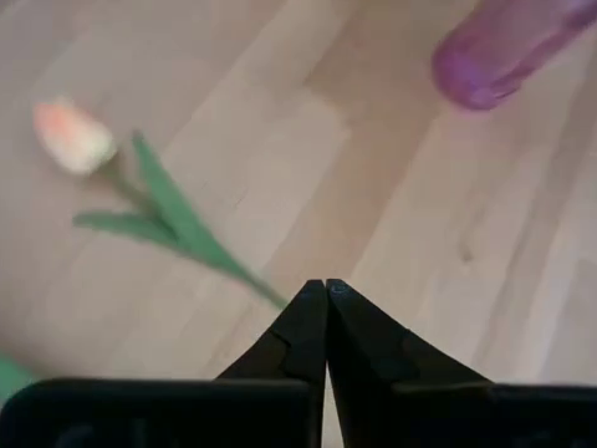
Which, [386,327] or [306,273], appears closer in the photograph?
[386,327]

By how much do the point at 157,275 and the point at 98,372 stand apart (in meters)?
0.060

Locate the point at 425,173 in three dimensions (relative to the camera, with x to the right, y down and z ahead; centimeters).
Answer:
(9.0, -3.6, 29.3)

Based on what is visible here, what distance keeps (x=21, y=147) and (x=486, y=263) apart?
31.0cm

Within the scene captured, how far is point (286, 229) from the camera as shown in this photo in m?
0.257

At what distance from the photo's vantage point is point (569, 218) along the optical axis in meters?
0.312

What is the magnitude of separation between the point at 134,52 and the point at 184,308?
6.88 inches

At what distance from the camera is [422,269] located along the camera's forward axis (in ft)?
0.892

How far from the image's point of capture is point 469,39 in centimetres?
29.1

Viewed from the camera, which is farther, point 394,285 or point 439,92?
point 439,92

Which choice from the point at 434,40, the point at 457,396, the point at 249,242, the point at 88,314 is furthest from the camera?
the point at 434,40

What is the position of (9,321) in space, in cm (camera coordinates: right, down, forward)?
(-15.6, 5.3, 20.6)

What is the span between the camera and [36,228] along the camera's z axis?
0.222 metres

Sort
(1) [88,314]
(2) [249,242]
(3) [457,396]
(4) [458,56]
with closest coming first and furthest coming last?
1. (3) [457,396]
2. (1) [88,314]
3. (2) [249,242]
4. (4) [458,56]

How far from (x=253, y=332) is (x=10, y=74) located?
22.2cm

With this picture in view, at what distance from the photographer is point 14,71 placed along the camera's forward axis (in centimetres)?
24.4

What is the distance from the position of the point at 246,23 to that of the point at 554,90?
0.257m

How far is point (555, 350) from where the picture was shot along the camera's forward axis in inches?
11.00

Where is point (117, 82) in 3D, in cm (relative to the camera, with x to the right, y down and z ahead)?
(-11.9, -9.3, 25.8)

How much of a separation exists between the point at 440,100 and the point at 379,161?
7.7 cm

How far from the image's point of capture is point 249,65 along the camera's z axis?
28.4 centimetres

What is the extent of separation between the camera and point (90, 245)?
0.226 meters

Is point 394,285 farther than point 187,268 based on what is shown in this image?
Yes
